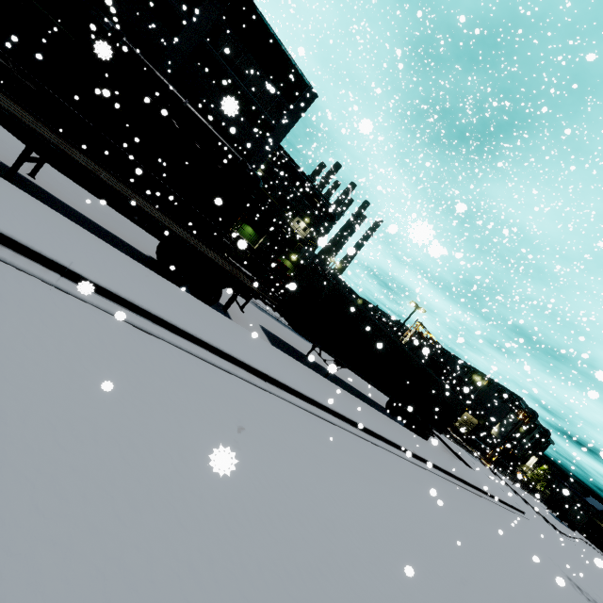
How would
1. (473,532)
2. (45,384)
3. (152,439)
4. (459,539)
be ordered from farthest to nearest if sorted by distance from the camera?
1. (473,532)
2. (459,539)
3. (152,439)
4. (45,384)

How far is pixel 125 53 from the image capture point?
57.7 ft

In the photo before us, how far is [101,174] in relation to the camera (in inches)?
347

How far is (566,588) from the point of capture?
42.8ft

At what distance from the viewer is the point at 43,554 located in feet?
6.96

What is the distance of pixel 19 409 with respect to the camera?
2861 millimetres

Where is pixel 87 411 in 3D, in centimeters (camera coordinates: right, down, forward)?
(-240, 123, 337)

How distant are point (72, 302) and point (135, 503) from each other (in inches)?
140

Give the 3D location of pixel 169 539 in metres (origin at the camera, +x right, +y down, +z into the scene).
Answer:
(-1.24, 2.23, 2.83)

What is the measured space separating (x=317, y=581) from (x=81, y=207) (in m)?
12.6

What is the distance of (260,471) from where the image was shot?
469 centimetres

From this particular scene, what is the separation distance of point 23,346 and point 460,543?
10154 mm

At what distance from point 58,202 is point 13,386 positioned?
898 centimetres

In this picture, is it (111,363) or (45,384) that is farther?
(111,363)

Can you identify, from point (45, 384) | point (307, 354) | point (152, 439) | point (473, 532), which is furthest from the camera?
point (307, 354)

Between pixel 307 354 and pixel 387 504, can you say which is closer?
pixel 387 504

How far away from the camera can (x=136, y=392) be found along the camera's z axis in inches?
166

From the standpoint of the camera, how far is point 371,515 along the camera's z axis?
6066mm

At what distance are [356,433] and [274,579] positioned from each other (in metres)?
7.23

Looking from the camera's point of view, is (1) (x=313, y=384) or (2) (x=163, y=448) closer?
(2) (x=163, y=448)

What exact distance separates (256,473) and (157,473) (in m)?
1.69

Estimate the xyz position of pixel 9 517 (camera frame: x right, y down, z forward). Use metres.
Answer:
(-2.09, 1.55, 2.16)

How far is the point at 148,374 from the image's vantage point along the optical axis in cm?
477
